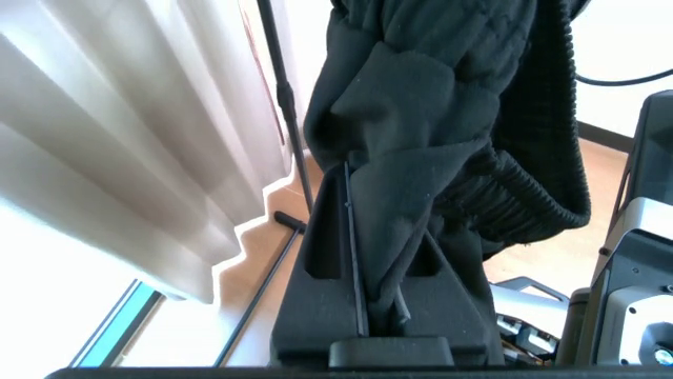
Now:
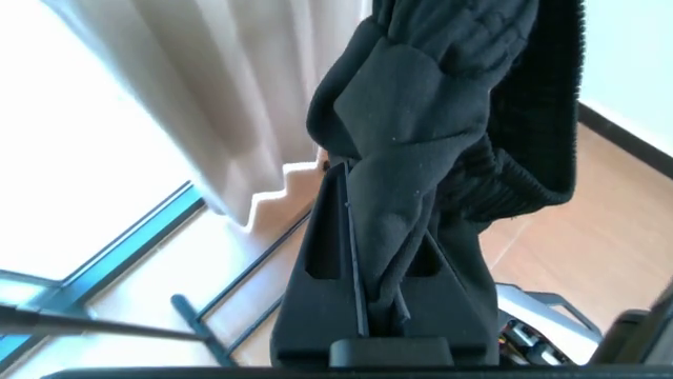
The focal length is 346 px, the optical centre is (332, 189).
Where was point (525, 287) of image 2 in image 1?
[497, 280]
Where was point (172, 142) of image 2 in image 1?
[105, 252]
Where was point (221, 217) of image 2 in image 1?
[184, 301]
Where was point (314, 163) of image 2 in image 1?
[265, 217]
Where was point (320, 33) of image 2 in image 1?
[232, 97]
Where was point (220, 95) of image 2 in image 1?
[144, 188]
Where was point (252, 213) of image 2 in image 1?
[216, 286]
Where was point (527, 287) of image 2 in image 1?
[500, 279]
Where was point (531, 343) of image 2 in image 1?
[516, 331]
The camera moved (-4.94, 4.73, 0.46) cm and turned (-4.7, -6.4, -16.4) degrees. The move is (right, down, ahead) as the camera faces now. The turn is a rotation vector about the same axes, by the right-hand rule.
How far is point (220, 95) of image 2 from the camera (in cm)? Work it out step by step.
In image 1: (144, 188)
Lens distortion: small
Corrected for the turn = (144, 188) rotated by (4.7, 6.4, 16.4) degrees = (201, 115)
Parallax in y = 115 - 95 = 20 px
Pixels from centre = 115 - 189 = -74 px
Depth = (focal length * move down - pixels from centre * move ahead) / parallax = (346 * 4.73 - (-74) * 0.46) / 20 = (1636.58 - (-34.04)) / 20 = 1670.62 / 20 = 83.5 cm
